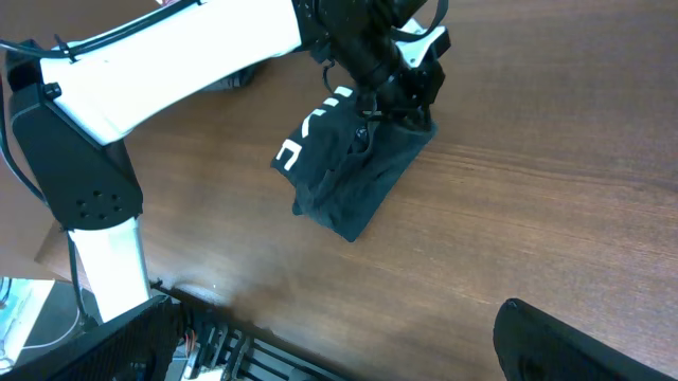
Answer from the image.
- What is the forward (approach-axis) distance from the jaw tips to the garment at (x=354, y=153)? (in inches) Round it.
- 16 in
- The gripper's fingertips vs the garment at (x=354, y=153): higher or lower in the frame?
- lower
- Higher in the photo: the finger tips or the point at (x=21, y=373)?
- the finger tips
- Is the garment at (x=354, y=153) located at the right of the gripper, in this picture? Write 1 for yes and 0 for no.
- 1
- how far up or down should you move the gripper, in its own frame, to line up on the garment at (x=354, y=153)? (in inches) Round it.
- down 4 in
